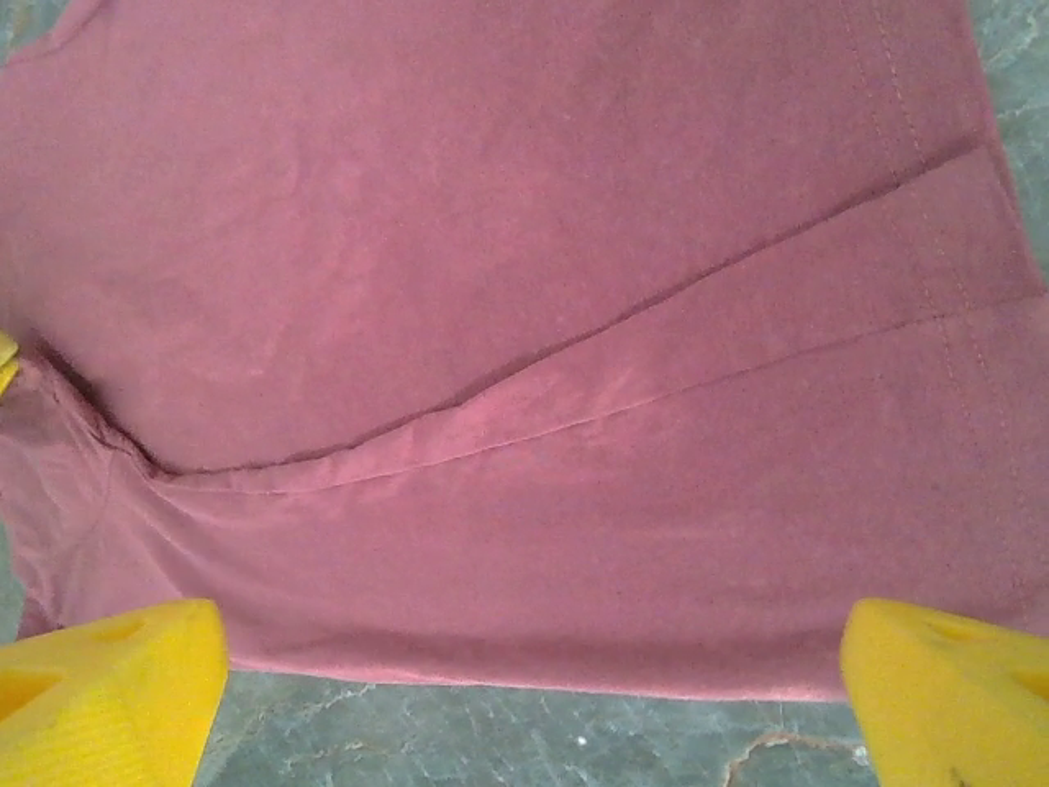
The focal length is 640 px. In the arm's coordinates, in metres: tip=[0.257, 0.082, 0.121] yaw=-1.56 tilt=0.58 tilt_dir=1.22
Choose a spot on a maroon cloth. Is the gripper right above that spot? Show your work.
Maroon cloth: pixel (522, 343)
Going straight down, the gripper lands at: (728, 429)
Error right in the image ≈ -0.067 m
Error up in the image ≈ 0.019 m
Image right, in the arm's axes = (cos(yaw), sin(yaw)) = (cos(-1.56), sin(-1.56)) = (0.011, -1.000)
Image up, in the arm's axes = (-sin(yaw), cos(yaw)) = (1.000, 0.011)
Move = error right * image right + error up * image up = -0.067 * (0.011, -1.000) + 0.019 * (1.000, 0.011) = (0.018, 0.067) m
New position = tip + move = (0.257, 0.082) + (0.018, 0.067) = (0.275, 0.149) m
Distance to move = sqrt(0.018^2 + 0.067^2) = 0.069 m
Lined up (within 0.02 m)? 0.069 >= 0.02, so no
